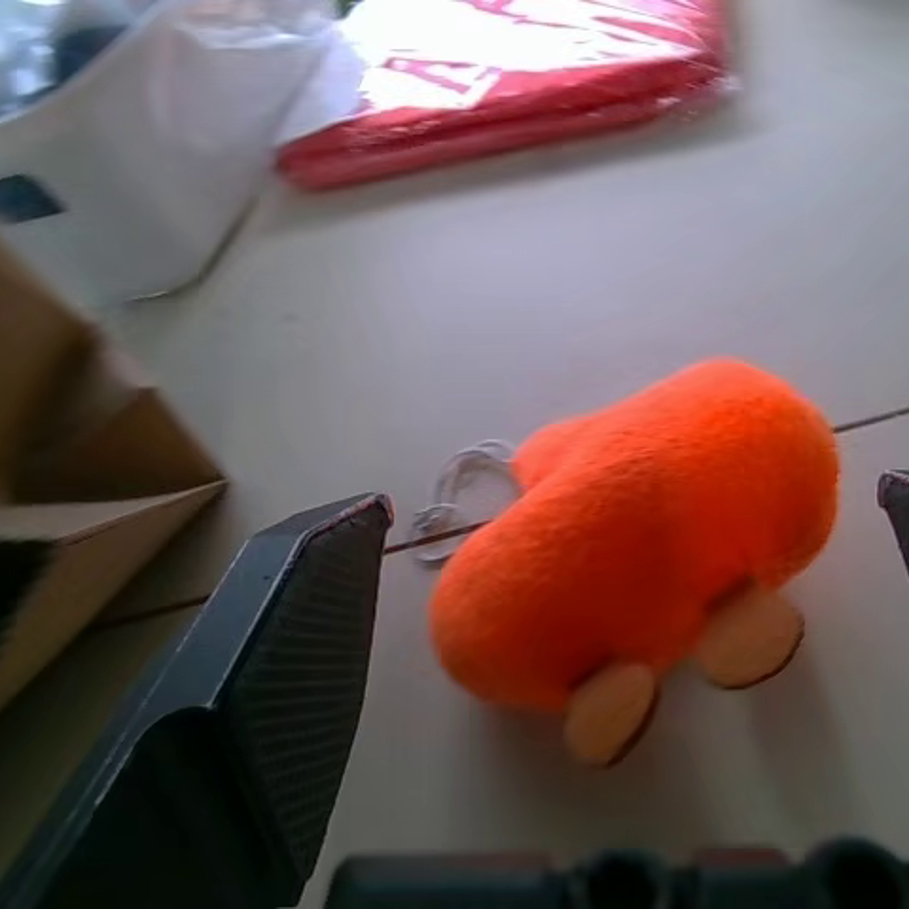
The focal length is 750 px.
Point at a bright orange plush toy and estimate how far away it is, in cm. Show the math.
Position in the image: (637, 516)
Edge pixels: (557, 712), (766, 373)
Size in the image = √((766 − 557)² + (712 − 373)²) = 398 px
True size ≈ 8.5 cm
Depth = focal length × true size ÷ size in the image = 750 × 8.5 ÷ 398 = 16.0 cm
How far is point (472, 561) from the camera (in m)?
0.156
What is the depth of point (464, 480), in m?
0.233
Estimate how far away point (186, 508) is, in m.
0.239
